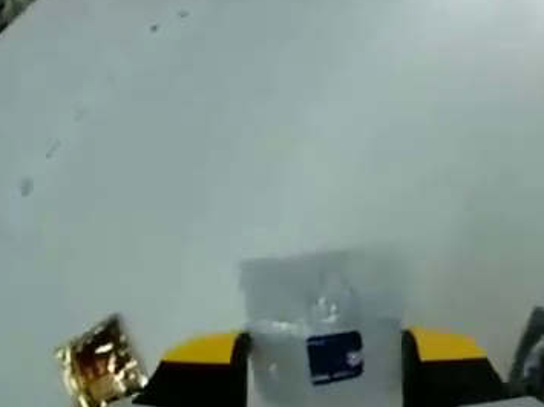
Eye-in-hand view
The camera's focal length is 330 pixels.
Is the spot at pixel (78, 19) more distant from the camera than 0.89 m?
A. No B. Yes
A
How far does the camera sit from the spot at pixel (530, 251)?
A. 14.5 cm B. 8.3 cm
A
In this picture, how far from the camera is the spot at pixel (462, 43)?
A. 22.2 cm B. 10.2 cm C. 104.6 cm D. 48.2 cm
A
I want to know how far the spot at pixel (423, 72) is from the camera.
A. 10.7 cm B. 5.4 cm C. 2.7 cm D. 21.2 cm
D
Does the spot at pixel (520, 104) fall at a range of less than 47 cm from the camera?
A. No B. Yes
B
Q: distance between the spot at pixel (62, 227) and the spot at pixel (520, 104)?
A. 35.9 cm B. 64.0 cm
A
